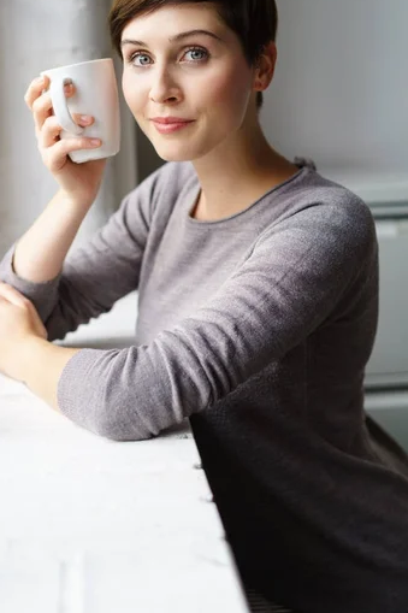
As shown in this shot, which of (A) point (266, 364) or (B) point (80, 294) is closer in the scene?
(A) point (266, 364)

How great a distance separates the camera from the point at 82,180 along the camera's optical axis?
1.01m

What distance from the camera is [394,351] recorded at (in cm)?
163

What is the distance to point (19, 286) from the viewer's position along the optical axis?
1.04 metres

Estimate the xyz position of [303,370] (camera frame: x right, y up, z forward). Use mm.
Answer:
(114, -73, 920)

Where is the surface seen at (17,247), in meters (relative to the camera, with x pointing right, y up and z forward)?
(-0.25, 0.08, 1.08)

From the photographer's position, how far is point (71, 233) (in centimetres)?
104

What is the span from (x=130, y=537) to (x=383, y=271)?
42.3 inches

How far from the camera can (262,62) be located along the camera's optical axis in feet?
3.02

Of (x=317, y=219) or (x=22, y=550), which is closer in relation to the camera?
(x=22, y=550)

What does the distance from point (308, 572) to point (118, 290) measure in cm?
46

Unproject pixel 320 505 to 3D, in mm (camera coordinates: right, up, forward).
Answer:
(137, -232, 949)

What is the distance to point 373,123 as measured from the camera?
1.86m

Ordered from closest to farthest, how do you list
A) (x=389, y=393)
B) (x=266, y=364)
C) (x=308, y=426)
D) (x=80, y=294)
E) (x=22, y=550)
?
(x=22, y=550)
(x=266, y=364)
(x=308, y=426)
(x=80, y=294)
(x=389, y=393)

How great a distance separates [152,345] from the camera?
780mm

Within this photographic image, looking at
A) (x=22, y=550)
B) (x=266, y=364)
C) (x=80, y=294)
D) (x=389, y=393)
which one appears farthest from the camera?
(x=389, y=393)

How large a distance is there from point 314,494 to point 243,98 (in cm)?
46

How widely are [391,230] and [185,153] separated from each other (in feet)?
2.60

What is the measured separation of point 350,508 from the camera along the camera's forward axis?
964mm

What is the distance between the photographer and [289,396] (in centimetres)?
91

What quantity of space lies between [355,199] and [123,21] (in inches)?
12.6

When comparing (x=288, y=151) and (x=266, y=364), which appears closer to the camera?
(x=266, y=364)

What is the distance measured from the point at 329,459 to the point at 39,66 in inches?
30.7
